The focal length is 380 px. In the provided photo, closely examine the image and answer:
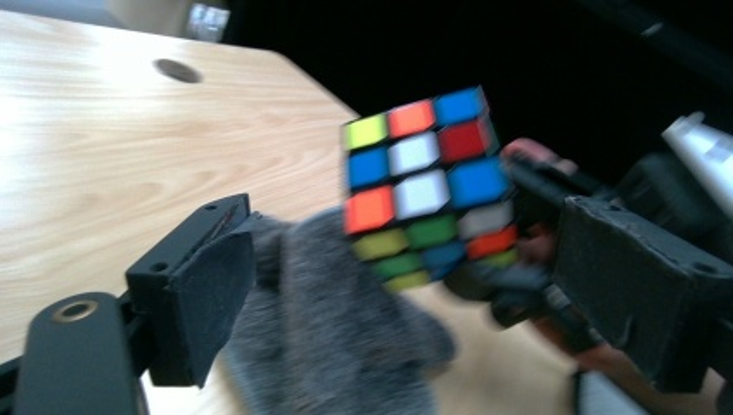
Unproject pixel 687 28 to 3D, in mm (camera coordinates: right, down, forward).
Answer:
(760, -424, 883)

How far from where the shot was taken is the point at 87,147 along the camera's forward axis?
265 millimetres

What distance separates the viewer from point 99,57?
35.9cm

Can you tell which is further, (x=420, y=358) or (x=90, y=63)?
(x=90, y=63)

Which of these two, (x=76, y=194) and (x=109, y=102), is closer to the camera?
(x=76, y=194)

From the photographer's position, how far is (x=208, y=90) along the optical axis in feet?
1.379

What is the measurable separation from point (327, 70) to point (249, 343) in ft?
4.118

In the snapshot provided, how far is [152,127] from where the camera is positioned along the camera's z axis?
320 millimetres

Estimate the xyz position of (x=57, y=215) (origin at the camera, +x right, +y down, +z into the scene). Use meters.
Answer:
(-0.178, 0.004, 0.215)

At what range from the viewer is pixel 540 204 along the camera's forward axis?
20.7cm

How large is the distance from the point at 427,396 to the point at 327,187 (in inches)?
8.72

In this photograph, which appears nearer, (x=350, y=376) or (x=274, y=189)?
(x=350, y=376)

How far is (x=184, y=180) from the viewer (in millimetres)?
291

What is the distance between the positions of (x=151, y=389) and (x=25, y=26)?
36.2cm

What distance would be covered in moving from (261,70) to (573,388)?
543 mm

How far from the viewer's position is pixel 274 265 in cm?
24.5

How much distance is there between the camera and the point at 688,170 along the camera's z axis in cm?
17.0

